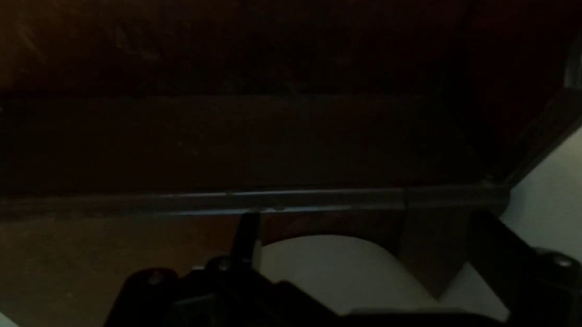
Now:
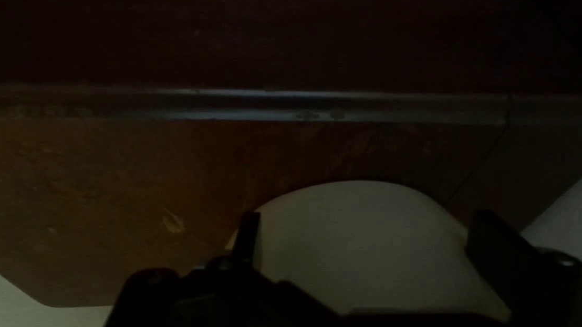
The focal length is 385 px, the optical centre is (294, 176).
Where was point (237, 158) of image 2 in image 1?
[209, 239]
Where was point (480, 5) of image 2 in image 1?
[402, 104]
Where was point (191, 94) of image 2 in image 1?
[172, 198]
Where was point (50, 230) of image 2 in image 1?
[67, 294]
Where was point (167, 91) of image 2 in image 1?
[155, 196]
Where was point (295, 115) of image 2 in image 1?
[247, 210]
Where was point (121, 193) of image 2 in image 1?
[122, 266]
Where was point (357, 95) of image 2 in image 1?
[292, 193]
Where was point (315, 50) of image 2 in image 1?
[267, 154]
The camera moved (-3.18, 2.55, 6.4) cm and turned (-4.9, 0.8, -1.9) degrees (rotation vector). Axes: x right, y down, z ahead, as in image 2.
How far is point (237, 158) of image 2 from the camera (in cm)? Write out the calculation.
Same point in image 1: (209, 239)
Lens distortion: small
Corrected for the turn = (209, 239) rotated by (4.9, -0.8, 1.9) degrees = (203, 203)
Shift in y = 203 - 158 = 45 px
Pixels from centre = 203 - 176 = 27 px
Depth = (focal length * move down - pixels from centre * move ahead) / shift = (385 * 2.55 - 27 * 6.4) / 45 = (981.75 - 172.8) / 45 = 808.95 / 45 = 18.0 cm
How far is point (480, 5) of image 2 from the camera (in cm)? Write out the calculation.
Same point in image 1: (402, 104)
Lens distortion: small
Corrected for the turn = (402, 104) rotated by (4.9, -0.8, 1.9) degrees = (401, 73)
Shift in x = 401 - 480 = -79 px
Pixels from centre = 401 - 294 = 107 px
Depth = (focal length * move right - pixels from centre * move ahead) / shift = (385 * (-3.18) - 107 * 6.4) / (-79) = (-1224.3 - 684.8) / (-79) = -1909.1 / (-79) = 24.2 cm
